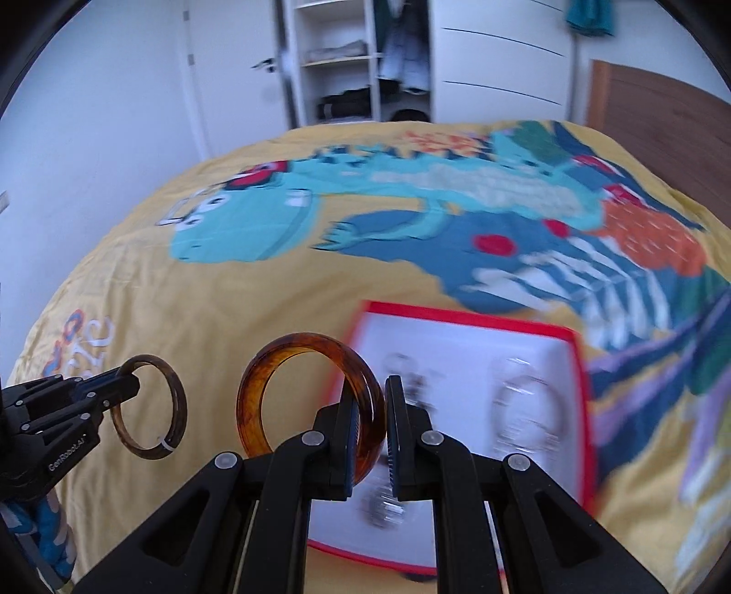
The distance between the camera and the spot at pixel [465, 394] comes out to 22.5 centimetres.
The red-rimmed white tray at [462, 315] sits 24.0 centimetres from the camera.
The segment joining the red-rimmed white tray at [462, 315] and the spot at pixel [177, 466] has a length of 30.2 centimetres.
